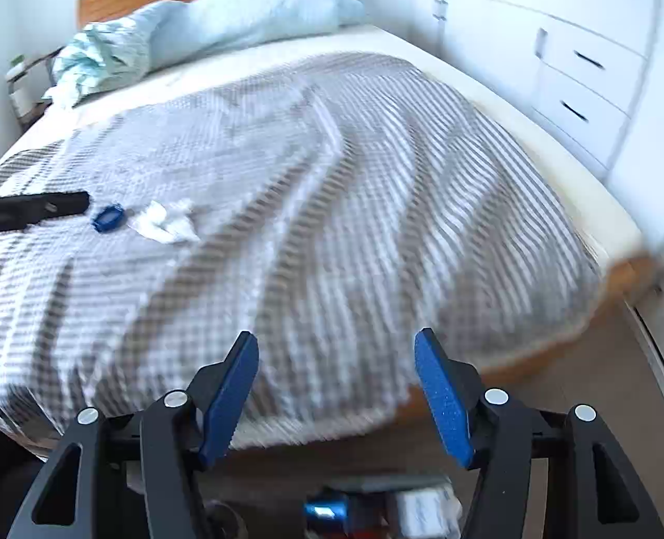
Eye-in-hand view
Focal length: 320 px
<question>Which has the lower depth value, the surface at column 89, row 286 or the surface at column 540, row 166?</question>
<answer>The surface at column 89, row 286.</answer>
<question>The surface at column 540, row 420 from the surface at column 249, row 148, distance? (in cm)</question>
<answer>51.3 cm.</answer>
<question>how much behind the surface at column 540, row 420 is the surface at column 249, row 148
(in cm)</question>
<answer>41.5 cm.</answer>
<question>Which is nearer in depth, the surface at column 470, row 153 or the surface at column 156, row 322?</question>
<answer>The surface at column 156, row 322.</answer>
